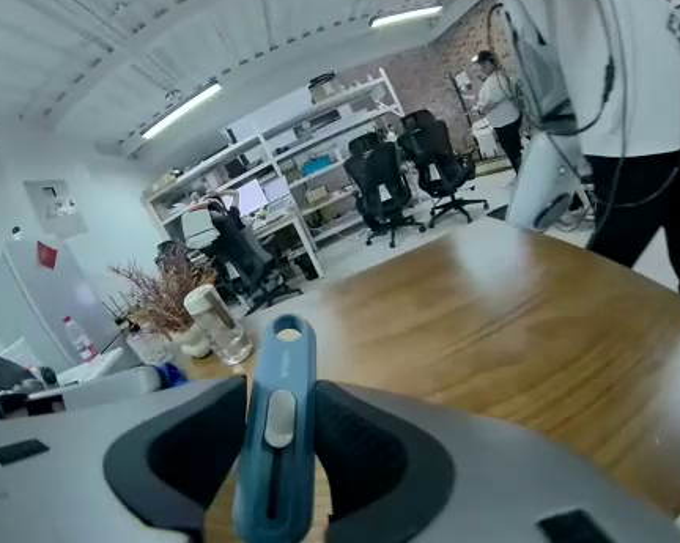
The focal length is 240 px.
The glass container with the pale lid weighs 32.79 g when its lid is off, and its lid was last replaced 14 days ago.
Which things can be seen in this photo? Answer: There is a blue cutter held in a gripper, a table, a glass container, dried plants, a bottle, office chairs, shelves, a monitor and people.
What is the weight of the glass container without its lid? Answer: Without its lid, the glass container weighs 32.79 g.
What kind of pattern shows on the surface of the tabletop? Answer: wood grain
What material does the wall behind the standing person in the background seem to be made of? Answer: brick
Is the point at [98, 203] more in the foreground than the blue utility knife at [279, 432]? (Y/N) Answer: N
